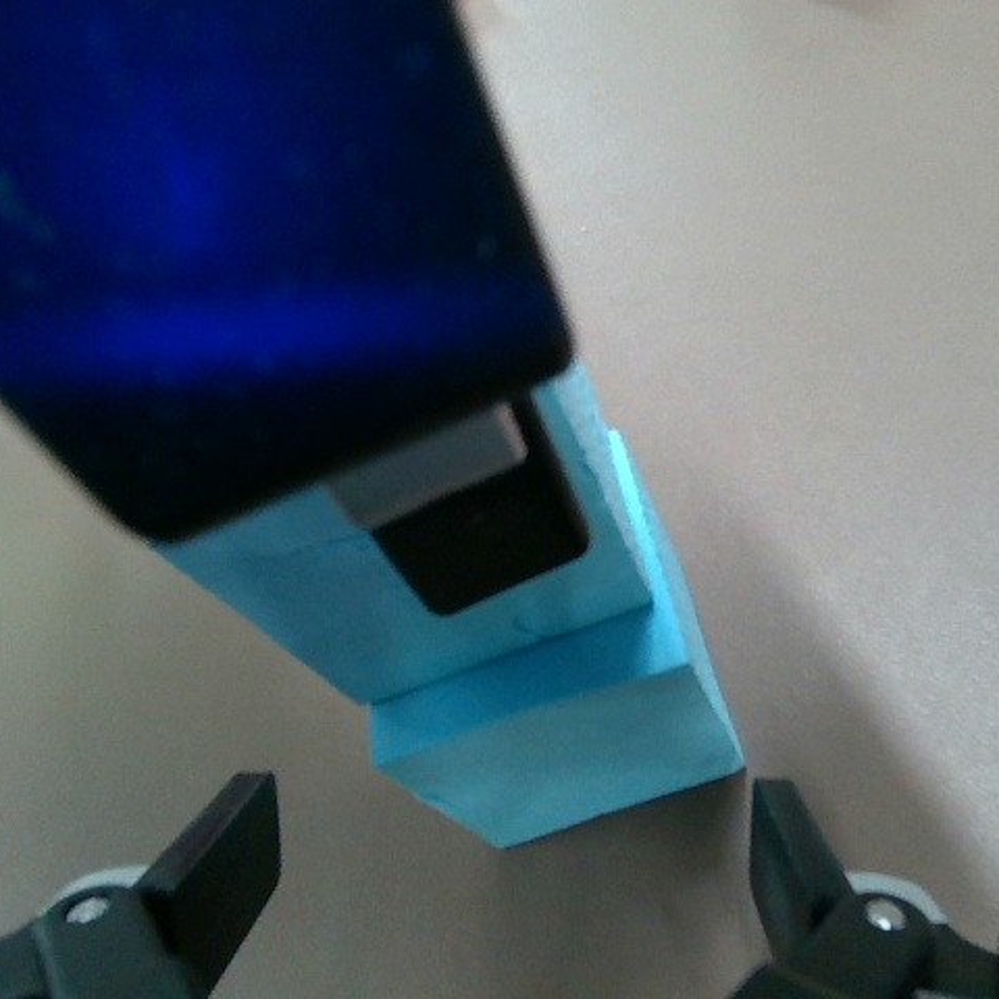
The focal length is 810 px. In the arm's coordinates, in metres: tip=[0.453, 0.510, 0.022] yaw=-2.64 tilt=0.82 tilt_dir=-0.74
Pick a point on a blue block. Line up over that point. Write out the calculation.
Blue block: at (592, 723)
Spot straight below the gripper: (522, 795)
Error right in the image ≈ 0.019 m
Error up in the image ≈ 0.008 m
Image right, in the arm's axes = (cos(yaw), sin(yaw)) = (cos(-2.64), sin(-2.64)) = (-0.877, -0.481)
Image up, in the arm's axes = (-sin(yaw), cos(yaw)) = (0.481, -0.877)
Move = error right × image right + error up × image up = 0.019 × (-0.877, -0.481) + 0.008 × (0.481, -0.877) = (-0.013, -0.016) m
Goal = tip + move = (0.453, 0.510) + (-0.013, -0.016) = (0.440, 0.494) m
Distance to move = √((-0.013)² + (-0.016)²) = 0.021 m
Already lined up (within 0.02 m)? 0.021 ≥ 0.02, so no
